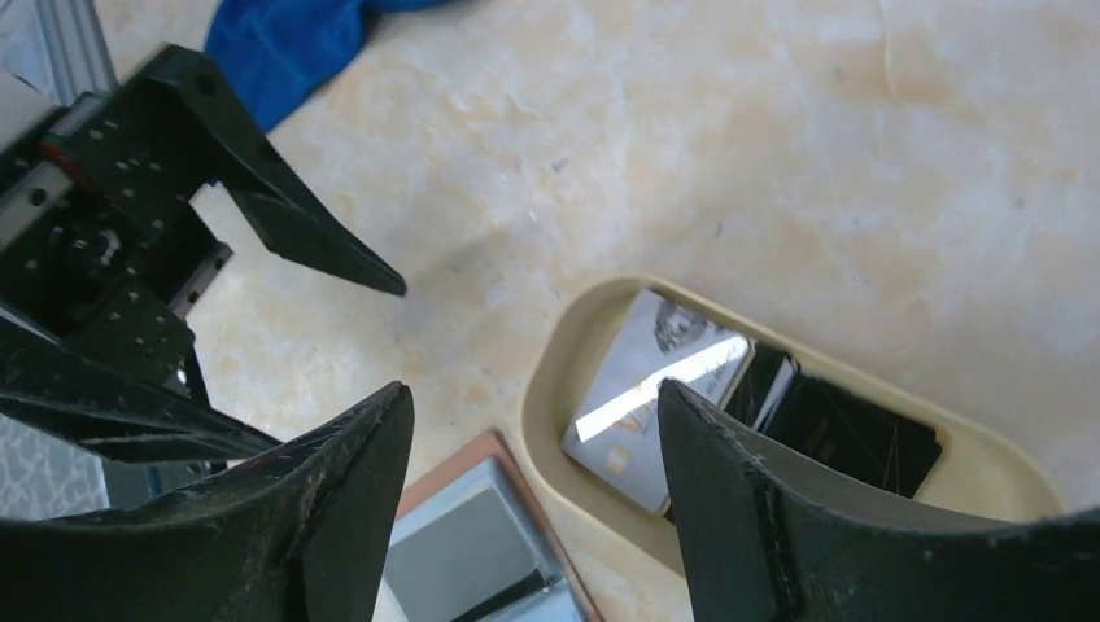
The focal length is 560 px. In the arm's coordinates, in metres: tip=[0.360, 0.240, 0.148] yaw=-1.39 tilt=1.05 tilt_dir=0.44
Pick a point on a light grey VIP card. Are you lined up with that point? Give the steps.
Light grey VIP card: at (669, 344)
Spot straight below the gripper: (641, 391)
Error right in the picture ≈ 0.013 m
Error up in the picture ≈ 0.021 m
Picture right, in the arm's axes = (cos(yaw), sin(yaw)) = (cos(-1.39), sin(-1.39)) = (0.180, -0.984)
Picture up, in the arm's axes = (-sin(yaw), cos(yaw)) = (0.984, 0.180)
Move = error right × picture right + error up × picture up = 0.013 × (0.180, -0.984) + 0.021 × (0.984, 0.180) = (0.023, -0.009) m
Goal = tip + move = (0.360, 0.240) + (0.023, -0.009) = (0.383, 0.231) m
Distance to move = √(0.023² + (-0.009)²) = 0.025 m
Lined up (within 0.02 m)? 0.025 ≥ 0.02, so no
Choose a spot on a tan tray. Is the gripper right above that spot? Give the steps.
Tan tray: at (987, 482)
Spot straight below the gripper: (641, 391)
Error right in the picture ≈ 0.128 m
Error up in the picture ≈ -0.033 m
Picture right, in the arm's axes = (cos(yaw), sin(yaw)) = (cos(-1.39), sin(-1.39)) = (0.180, -0.984)
Picture up, in the arm's axes = (-sin(yaw), cos(yaw)) = (0.984, 0.180)
Move = error right × picture right + error up × picture up = 0.128 × (0.180, -0.984) + (-0.033) × (0.984, 0.180) = (-0.009, -0.132) m
Goal = tip + move = (0.360, 0.240) + (-0.009, -0.132) = (0.351, 0.108) m
Distance to move = √((-0.009)² + (-0.132)²) = 0.132 m
Lined up (within 0.02 m)? 0.132 ≥ 0.02, so no
